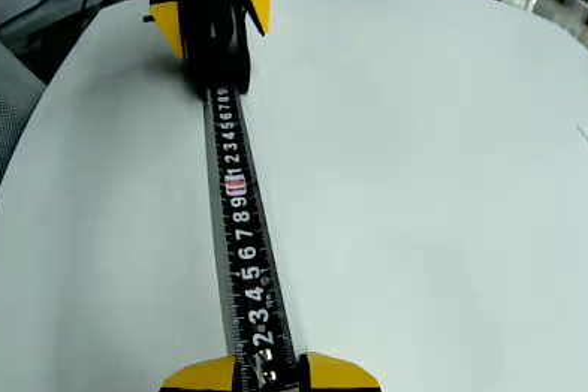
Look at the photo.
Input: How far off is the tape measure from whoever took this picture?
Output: 132mm.
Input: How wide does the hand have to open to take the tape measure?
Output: 26mm.
